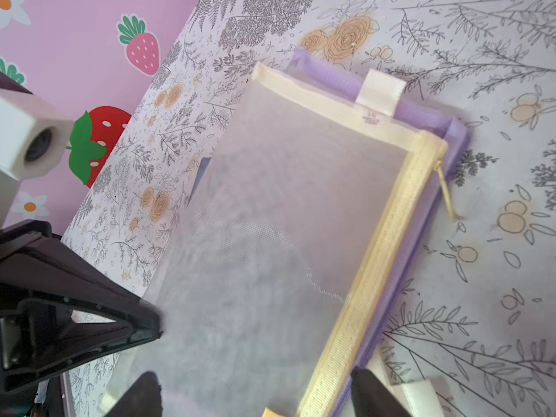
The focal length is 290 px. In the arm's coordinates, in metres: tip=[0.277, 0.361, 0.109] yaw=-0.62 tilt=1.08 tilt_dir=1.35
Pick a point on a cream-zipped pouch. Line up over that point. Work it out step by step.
Cream-zipped pouch: at (266, 289)
Going straight down, the gripper lands at: (339, 391)
Offset right in the image ≈ -0.030 m
Offset up in the image ≈ 0.051 m
Image right, in the arm's axes = (cos(yaw), sin(yaw)) = (cos(-0.62), sin(-0.62)) = (0.814, -0.581)
Image up, in the arm's axes = (-sin(yaw), cos(yaw)) = (0.581, 0.814)
Move = offset right · image right + offset up · image up = -0.030 · (0.814, -0.581) + 0.051 · (0.581, 0.814) = (0.005, 0.059) m
New position = tip + move = (0.277, 0.361) + (0.005, 0.059) = (0.282, 0.420) m
Distance to move = √(0.005² + 0.059²) = 0.059 m
Lined up before moving (within 0.02 m)? 0.059 ≥ 0.02, so no
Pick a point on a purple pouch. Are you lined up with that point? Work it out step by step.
Purple pouch: at (446, 129)
Going straight down, the gripper lands at: (339, 391)
Offset right in the image ≈ 0.083 m
Offset up in the image ≈ 0.135 m
Image right, in the arm's axes = (cos(yaw), sin(yaw)) = (cos(-0.62), sin(-0.62)) = (0.814, -0.581)
Image up, in the arm's axes = (-sin(yaw), cos(yaw)) = (0.581, 0.814)
Move = offset right · image right + offset up · image up = 0.083 · (0.814, -0.581) + 0.135 · (0.581, 0.814) = (0.146, 0.062) m
New position = tip + move = (0.277, 0.361) + (0.146, 0.062) = (0.423, 0.423) m
Distance to move = √(0.146² + 0.062²) = 0.159 m
Lined up (within 0.02 m)? 0.159 ≥ 0.02, so no
